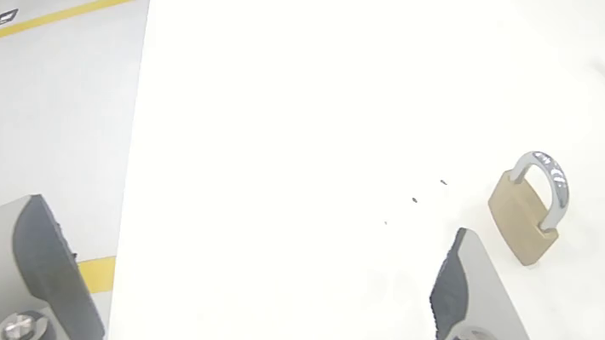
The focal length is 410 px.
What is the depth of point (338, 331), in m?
0.228
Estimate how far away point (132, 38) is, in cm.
182.1
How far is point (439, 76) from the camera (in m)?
0.314
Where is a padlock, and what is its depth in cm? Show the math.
Position in the image: (528, 217)
Endpoints: (501, 175), (558, 231)
Span in pixels = √((558 - 501)² + (231 - 175)²) = 80 px
Actual span ≈ 4.3 cm
Distance from the camera = focal length × actual span / span in pixels = 410 × 4.3 / 80 = 22.0 cm
